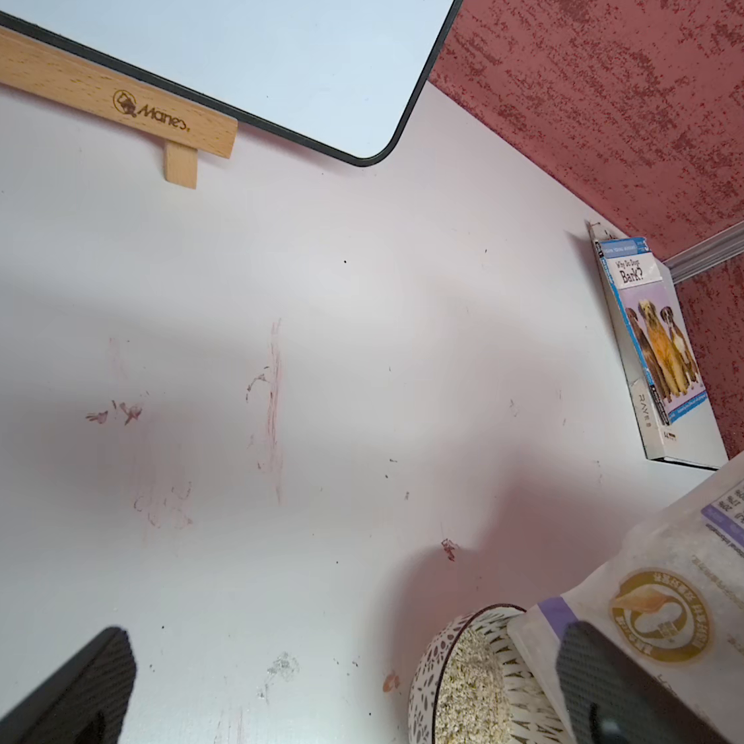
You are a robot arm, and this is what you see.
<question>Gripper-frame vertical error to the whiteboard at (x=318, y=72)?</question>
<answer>up by 128 millimetres</answer>
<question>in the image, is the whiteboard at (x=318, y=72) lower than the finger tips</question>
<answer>no</answer>
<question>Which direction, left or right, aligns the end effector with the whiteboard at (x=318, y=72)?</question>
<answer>left</answer>
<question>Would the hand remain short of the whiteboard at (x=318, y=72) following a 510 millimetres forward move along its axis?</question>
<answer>no</answer>
